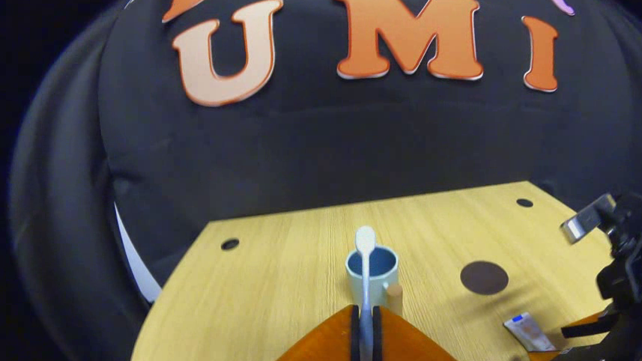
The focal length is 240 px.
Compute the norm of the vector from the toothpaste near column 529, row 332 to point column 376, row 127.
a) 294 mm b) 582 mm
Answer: b) 582 mm
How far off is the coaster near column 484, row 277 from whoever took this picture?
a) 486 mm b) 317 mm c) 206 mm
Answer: b) 317 mm
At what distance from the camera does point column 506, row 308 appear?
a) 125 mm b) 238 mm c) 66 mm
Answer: b) 238 mm
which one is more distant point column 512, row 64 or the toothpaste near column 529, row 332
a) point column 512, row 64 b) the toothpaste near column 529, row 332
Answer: a) point column 512, row 64
